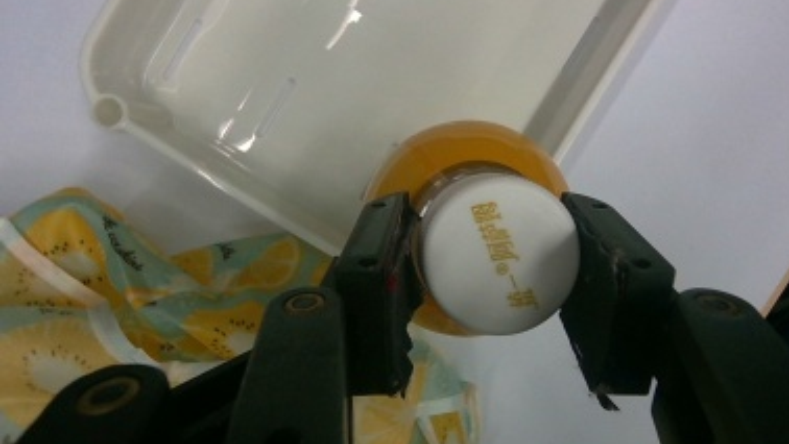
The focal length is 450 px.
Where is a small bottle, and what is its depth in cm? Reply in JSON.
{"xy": [489, 274], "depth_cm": 9.0}
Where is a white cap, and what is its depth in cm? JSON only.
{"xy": [499, 234], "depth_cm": 8.9}
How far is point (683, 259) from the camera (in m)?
0.26
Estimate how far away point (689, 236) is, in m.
0.26
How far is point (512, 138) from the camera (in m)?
0.13
